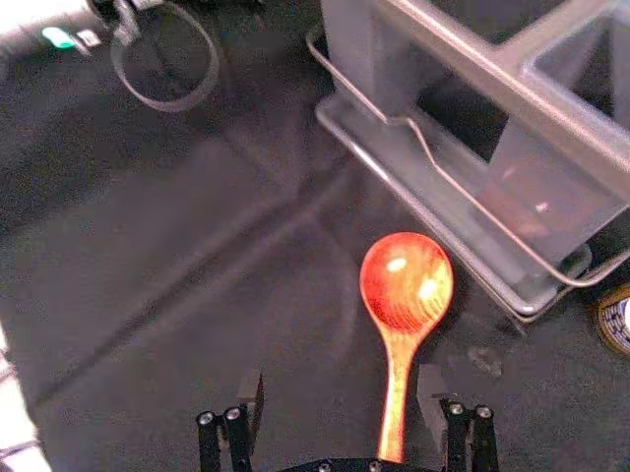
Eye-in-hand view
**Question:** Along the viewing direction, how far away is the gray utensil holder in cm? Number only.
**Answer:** 16.7

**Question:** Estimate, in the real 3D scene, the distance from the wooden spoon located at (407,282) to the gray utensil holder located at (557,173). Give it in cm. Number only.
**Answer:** 12.6

